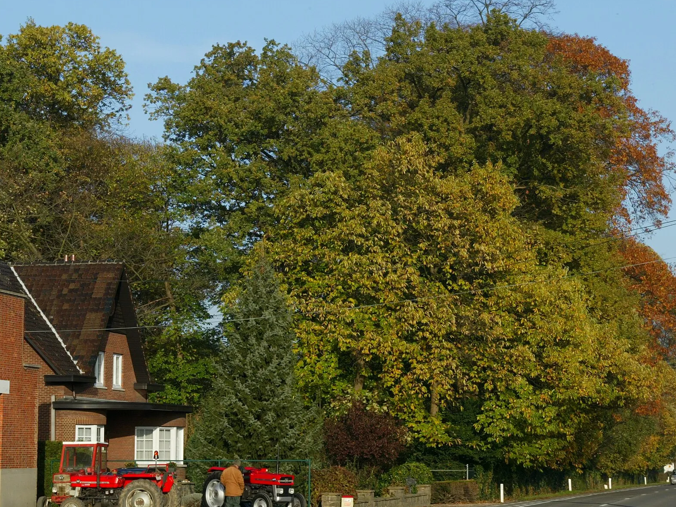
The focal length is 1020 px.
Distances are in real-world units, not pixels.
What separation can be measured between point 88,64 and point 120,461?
3184 cm

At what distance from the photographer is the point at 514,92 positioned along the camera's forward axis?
44296 millimetres

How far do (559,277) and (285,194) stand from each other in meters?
12.4

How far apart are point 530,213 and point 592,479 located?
86.1 ft

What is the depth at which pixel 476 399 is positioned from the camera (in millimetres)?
41248

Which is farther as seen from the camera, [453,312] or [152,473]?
[453,312]

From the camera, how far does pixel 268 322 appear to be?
36099mm

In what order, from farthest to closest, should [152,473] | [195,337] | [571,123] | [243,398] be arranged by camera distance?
[195,337] → [571,123] → [243,398] → [152,473]

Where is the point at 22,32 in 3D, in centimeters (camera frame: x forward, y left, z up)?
(5372, 1650, 1156)

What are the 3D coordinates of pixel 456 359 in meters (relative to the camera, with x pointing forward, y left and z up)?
(38.24, -4.47, -3.99)

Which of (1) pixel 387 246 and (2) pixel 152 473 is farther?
(1) pixel 387 246

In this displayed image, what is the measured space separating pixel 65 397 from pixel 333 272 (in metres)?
11.6

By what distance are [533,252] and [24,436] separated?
68.0 feet

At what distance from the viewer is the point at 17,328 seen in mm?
27699

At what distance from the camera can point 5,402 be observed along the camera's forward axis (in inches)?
1056

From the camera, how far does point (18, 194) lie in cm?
4863

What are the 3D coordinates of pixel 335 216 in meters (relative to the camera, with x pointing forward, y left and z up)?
(41.27, 0.10, 1.52)

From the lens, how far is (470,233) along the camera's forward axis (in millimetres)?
38910

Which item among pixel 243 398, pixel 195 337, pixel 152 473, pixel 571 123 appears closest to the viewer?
pixel 152 473

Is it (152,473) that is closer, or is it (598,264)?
(152,473)

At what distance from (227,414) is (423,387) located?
7.52 meters

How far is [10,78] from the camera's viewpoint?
5238 centimetres

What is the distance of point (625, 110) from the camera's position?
1722 inches
